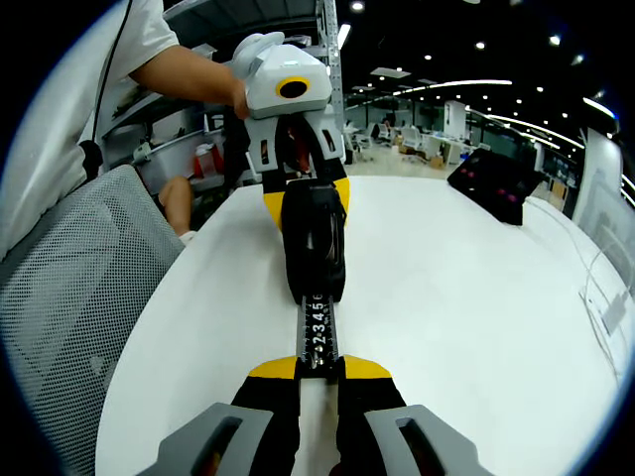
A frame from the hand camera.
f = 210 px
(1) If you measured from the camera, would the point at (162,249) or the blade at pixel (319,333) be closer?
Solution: the blade at pixel (319,333)
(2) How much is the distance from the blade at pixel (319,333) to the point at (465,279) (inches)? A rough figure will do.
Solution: 6 inches
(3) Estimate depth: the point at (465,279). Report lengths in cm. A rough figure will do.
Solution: 18 centimeters
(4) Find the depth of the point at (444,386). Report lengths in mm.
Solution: 102 millimeters
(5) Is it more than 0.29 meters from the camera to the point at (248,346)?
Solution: nope
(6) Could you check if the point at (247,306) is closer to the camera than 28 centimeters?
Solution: yep
